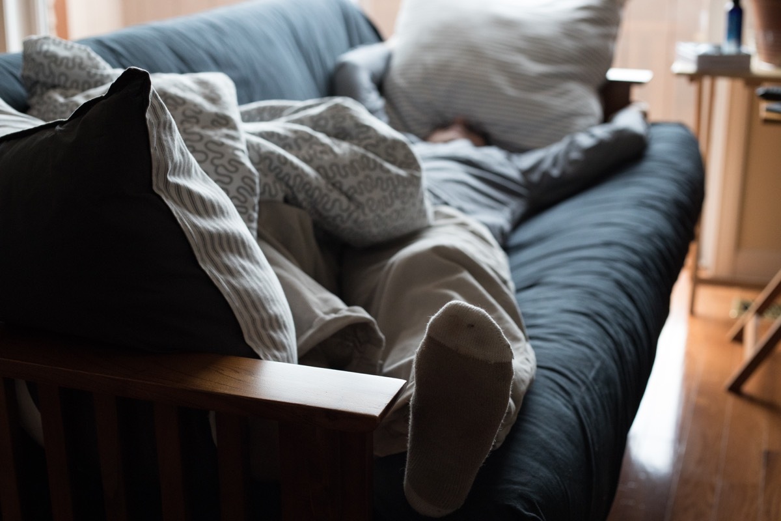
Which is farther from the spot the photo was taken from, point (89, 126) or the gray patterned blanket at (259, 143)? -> gray patterned blanket at (259, 143)
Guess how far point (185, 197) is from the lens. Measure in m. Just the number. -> 1.775
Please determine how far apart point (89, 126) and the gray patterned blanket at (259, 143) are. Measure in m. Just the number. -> 0.529
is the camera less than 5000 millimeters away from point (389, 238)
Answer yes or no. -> yes
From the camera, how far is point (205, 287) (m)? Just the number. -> 1.760
